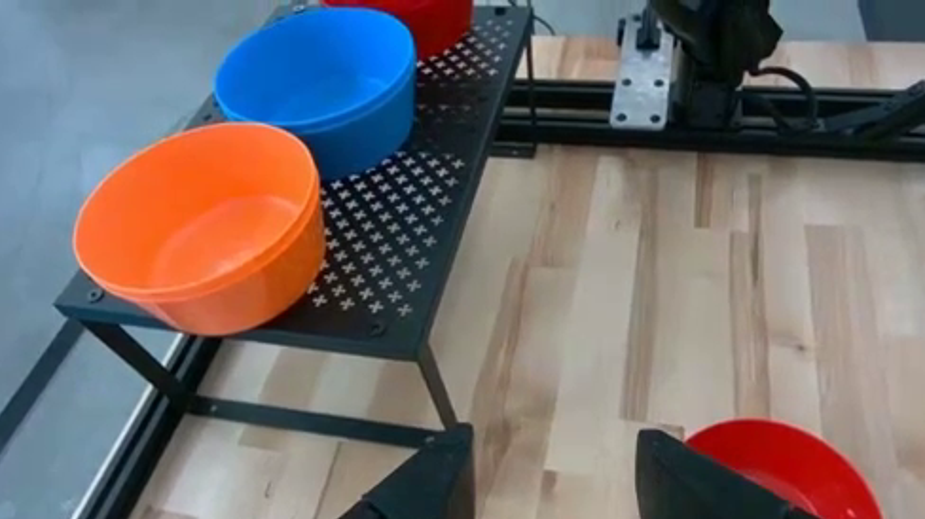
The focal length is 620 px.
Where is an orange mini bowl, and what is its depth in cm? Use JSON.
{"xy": [199, 226], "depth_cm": 34.7}
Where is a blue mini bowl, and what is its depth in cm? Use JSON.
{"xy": [317, 76], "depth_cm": 40.7}
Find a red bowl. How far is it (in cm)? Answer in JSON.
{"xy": [768, 451], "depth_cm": 36.7}
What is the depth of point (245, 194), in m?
0.351
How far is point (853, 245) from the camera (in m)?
0.476
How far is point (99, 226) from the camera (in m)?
0.303
